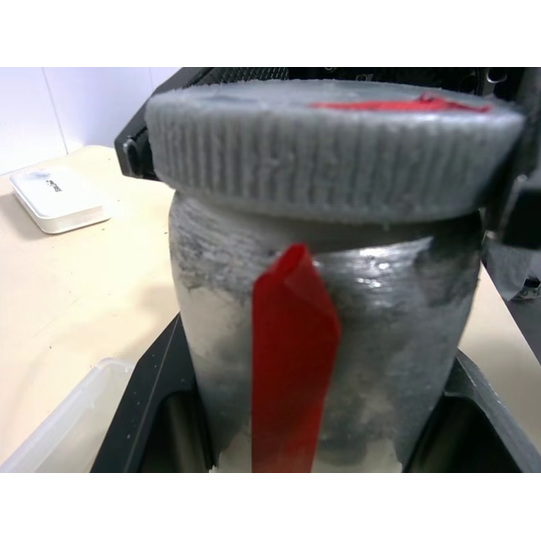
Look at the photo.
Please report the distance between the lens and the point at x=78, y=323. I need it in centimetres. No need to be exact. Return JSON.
{"estimate_cm": 27}
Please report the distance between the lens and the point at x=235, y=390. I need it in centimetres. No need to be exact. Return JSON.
{"estimate_cm": 6}
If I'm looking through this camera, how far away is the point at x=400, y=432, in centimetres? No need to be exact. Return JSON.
{"estimate_cm": 6}
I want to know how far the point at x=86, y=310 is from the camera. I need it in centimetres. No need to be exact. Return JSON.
{"estimate_cm": 28}
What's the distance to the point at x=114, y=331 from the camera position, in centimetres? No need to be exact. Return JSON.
{"estimate_cm": 26}
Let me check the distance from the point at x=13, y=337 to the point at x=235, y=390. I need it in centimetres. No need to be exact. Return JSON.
{"estimate_cm": 28}
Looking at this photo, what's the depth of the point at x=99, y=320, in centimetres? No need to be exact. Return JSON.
{"estimate_cm": 27}
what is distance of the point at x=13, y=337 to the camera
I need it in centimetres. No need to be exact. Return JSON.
{"estimate_cm": 26}
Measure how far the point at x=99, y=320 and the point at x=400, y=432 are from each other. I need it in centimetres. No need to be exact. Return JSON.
{"estimate_cm": 27}
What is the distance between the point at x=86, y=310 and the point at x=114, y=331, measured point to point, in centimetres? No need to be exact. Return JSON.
{"estimate_cm": 4}
